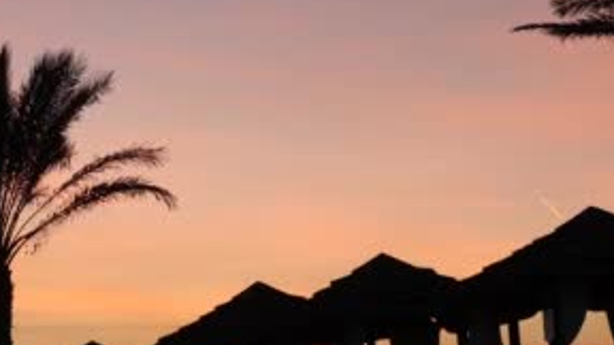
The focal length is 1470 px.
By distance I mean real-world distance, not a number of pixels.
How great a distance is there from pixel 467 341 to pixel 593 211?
3.16 m

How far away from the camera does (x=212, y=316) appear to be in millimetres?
22938

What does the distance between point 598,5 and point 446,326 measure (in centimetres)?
542

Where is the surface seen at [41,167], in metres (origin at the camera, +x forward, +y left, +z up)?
(25.67, 4.63, 0.09)

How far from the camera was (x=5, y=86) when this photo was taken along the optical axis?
83.6 ft

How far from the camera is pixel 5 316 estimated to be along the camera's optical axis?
25.8 m

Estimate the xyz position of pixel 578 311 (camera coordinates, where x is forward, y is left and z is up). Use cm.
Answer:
(1696, -314, -161)

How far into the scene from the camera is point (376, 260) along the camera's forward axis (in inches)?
844

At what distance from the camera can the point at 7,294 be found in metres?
25.8

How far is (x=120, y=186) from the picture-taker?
2658 cm

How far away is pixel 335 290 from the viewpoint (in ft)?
69.3

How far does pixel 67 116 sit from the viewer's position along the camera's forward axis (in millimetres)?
25666

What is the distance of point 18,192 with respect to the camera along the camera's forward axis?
84.8 feet

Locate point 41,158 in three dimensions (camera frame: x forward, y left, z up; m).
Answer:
(25.59, 4.62, 0.24)
